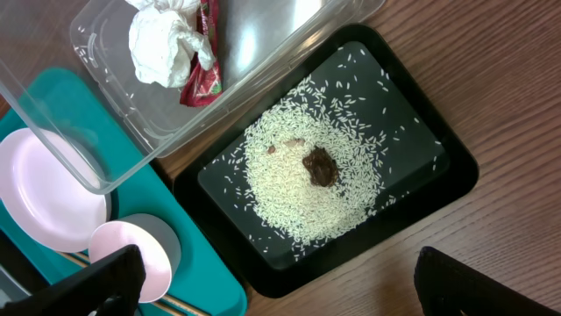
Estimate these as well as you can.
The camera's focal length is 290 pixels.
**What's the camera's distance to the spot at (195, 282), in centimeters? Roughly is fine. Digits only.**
41

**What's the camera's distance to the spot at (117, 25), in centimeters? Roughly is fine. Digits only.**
33

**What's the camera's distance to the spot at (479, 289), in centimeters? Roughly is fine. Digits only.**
7

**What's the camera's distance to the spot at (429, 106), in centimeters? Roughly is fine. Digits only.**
26

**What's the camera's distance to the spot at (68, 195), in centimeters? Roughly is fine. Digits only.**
41

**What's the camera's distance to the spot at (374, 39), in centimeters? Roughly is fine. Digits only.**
26

